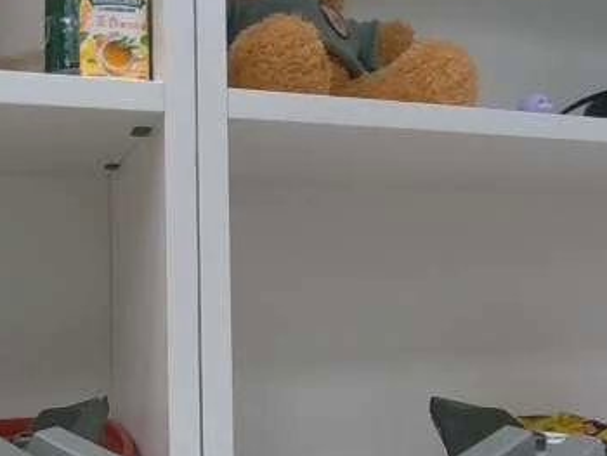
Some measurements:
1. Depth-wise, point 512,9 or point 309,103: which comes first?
point 309,103
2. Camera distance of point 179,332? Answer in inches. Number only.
14.8
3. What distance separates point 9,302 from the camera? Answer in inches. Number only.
21.7
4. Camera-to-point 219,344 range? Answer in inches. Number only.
15.1
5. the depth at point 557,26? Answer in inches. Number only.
32.0
